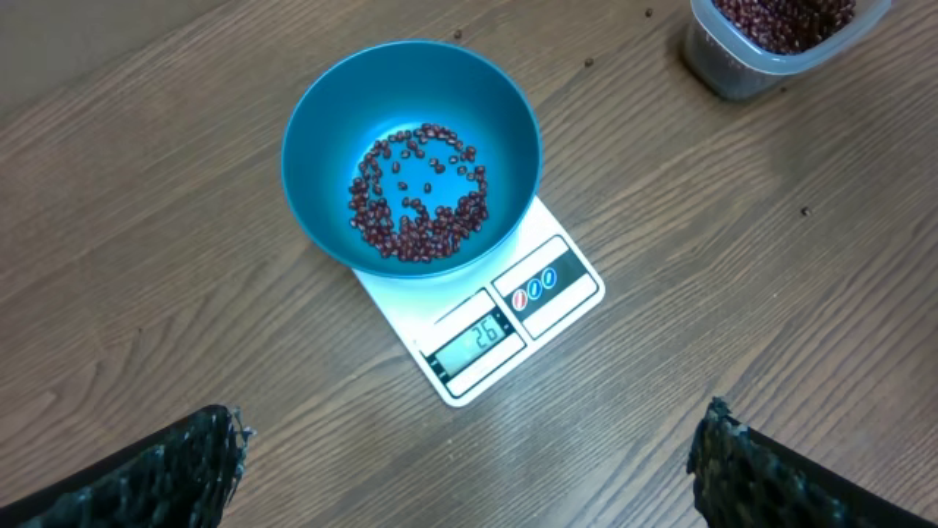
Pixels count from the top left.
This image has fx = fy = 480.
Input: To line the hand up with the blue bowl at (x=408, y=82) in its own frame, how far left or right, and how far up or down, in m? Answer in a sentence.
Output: Move the gripper 0.046 metres to the left and 0.039 metres up.
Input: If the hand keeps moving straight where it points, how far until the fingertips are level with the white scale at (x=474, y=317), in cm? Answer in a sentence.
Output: Looking down the gripper's axis, the fingertips are behind the white scale at (x=474, y=317) by 23.5 centimetres.
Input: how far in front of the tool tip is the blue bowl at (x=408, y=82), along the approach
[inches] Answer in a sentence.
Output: Along where the gripper points, the separation between its tips and the blue bowl at (x=408, y=82) is 11.9 inches.
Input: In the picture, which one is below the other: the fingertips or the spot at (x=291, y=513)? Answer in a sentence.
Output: The spot at (x=291, y=513) appears below the fingertips in the picture.
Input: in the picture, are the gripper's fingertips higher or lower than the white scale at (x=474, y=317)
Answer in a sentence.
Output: In the picture, the gripper's fingertips appear lower than the white scale at (x=474, y=317).
